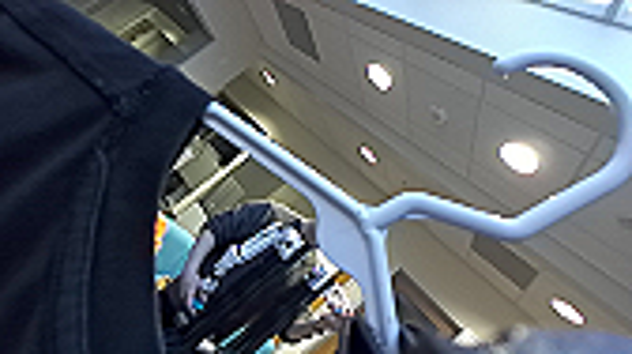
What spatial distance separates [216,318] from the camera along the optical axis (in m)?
1.118

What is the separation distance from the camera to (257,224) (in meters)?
1.334

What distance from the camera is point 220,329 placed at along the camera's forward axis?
1.160 metres
